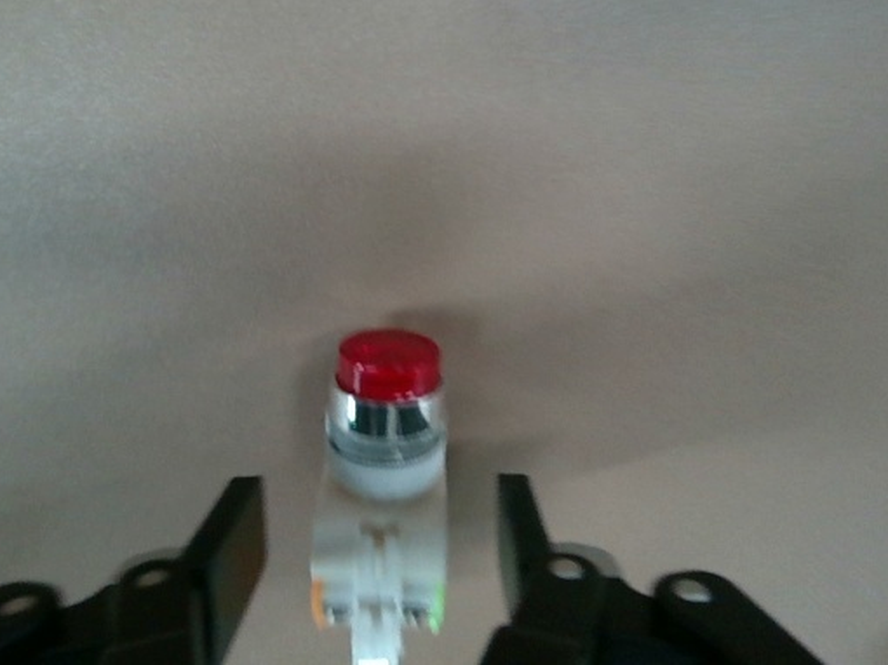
- Distance from the end of the fingers to the red button at (382, 456), please.
- 26 millimetres away.
